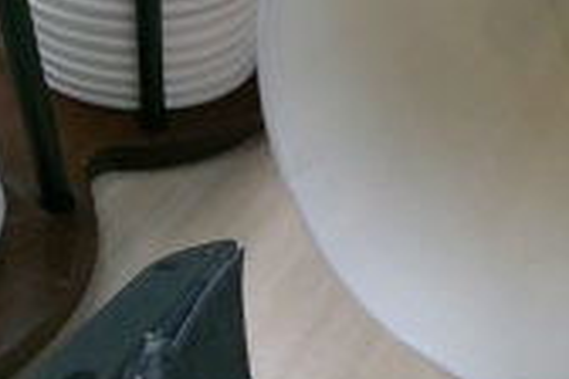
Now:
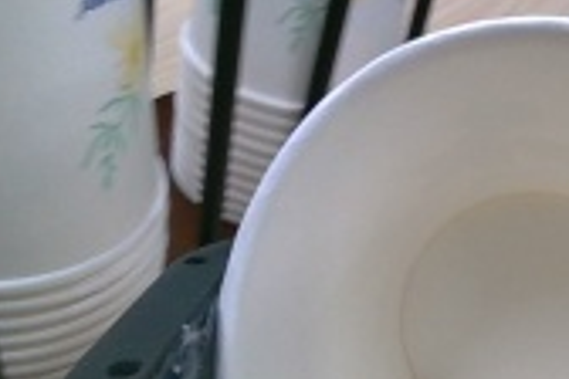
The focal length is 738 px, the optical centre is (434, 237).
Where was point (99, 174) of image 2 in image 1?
out of view
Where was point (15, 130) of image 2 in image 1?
out of view
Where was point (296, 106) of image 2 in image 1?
out of view
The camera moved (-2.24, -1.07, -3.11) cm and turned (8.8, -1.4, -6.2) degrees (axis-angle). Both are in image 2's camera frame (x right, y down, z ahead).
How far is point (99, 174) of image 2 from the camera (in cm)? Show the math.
Match in image 1: out of view, so can't triangulate
Depth by eye ≈ 15.0 cm
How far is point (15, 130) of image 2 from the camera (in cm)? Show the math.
Match in image 1: out of view, so can't triangulate
Depth by eye ≈ 13.2 cm
